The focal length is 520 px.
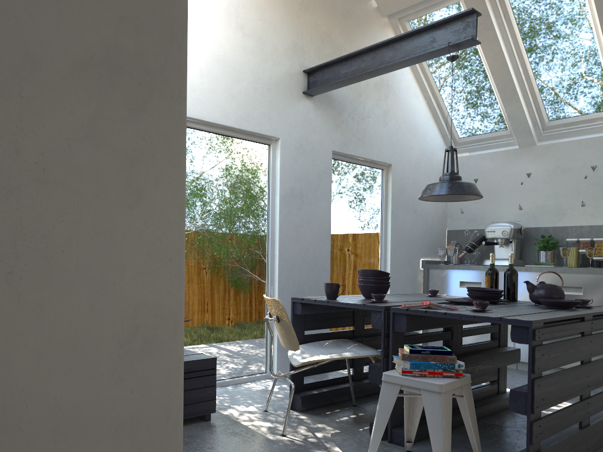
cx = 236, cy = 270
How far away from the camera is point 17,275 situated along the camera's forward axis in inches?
56.9

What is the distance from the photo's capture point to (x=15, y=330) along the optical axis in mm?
1446

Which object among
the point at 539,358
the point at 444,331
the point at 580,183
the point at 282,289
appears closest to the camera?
the point at 539,358

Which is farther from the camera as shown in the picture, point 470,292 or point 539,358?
point 470,292

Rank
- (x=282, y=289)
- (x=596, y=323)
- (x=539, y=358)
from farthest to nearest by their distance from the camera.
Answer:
(x=282, y=289) → (x=596, y=323) → (x=539, y=358)

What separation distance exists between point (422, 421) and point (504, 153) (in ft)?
13.0

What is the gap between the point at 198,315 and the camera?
4135 millimetres

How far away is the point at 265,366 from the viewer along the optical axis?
15.1 feet

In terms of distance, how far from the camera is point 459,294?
18.5ft

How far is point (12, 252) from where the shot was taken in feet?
4.71

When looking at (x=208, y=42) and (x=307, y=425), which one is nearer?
(x=307, y=425)

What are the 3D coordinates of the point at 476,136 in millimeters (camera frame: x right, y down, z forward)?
(2820, -1574, 6060)

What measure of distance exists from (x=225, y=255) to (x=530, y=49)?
12.0ft

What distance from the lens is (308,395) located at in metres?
3.61

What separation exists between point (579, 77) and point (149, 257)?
17.0 ft

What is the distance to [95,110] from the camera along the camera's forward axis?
5.18 feet

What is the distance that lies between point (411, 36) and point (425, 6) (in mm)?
1671

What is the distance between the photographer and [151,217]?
5.61ft

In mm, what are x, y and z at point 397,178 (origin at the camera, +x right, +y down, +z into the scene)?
(1766, -1003, 5654)

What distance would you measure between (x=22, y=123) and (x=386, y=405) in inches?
79.8

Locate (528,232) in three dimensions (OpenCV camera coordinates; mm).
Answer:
(3162, -410, 5596)

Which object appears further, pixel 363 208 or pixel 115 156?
pixel 363 208

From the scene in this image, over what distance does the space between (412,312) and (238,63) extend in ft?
8.31
